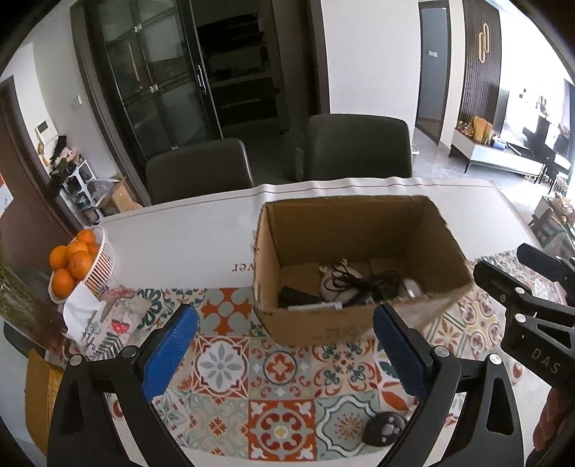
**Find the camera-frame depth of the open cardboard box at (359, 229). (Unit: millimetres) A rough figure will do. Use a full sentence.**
Looking through the camera, the open cardboard box at (359, 229) is about 314 mm away.

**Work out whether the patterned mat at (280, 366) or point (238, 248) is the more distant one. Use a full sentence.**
Between point (238, 248) and the patterned mat at (280, 366), the one that lies farther from the camera is point (238, 248).

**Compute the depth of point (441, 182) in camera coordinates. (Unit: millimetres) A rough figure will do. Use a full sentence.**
The z-distance from the camera to point (441, 182) is 524 mm.

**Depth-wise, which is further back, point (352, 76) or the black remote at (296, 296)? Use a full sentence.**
Between point (352, 76) and the black remote at (296, 296), the object deeper in the scene is point (352, 76).

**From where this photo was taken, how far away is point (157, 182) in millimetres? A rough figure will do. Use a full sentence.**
Looking through the camera, point (157, 182) is about 622 mm away.

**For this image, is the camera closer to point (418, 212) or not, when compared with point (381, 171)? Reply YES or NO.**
YES

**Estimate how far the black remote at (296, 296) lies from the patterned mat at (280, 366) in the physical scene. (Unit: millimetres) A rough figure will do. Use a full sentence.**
As the crow flies, the patterned mat at (280, 366) to the black remote at (296, 296) is 110 mm.

